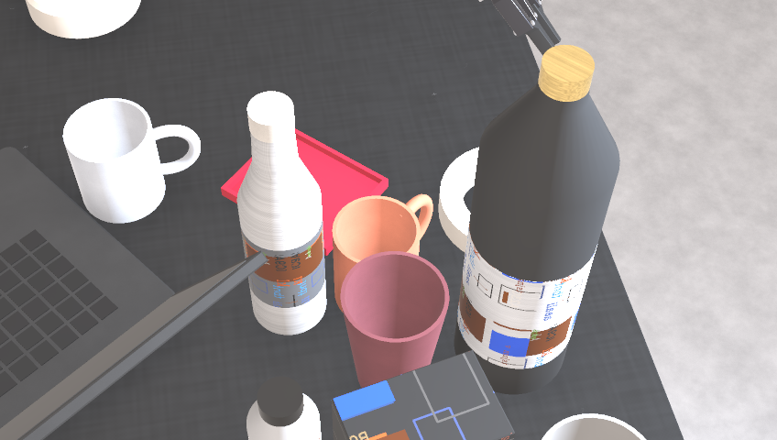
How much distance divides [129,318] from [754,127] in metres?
1.749

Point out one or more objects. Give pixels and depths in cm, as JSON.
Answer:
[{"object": "cup", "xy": [393, 311], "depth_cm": 82.5}, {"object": "bottle", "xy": [281, 222], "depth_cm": 75.0}]

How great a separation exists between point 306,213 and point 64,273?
24.5 cm

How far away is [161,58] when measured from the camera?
1.049 meters

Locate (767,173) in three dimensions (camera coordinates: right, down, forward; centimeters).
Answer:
(77.1, -9.4, 220.6)

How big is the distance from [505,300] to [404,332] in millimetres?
128

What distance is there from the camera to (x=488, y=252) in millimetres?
712

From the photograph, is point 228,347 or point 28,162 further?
point 28,162

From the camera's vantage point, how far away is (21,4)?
109.2 cm

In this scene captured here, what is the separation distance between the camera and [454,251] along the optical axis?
916mm

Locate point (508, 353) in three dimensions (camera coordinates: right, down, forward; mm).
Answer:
(88, 97, 787)

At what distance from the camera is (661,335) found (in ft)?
6.459

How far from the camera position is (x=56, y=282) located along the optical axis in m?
0.875

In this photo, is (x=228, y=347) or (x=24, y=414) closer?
(x=24, y=414)

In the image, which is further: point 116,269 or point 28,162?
point 28,162

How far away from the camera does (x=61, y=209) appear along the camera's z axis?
0.920 meters

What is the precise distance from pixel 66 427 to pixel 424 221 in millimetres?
321

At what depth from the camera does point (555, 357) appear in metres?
0.809
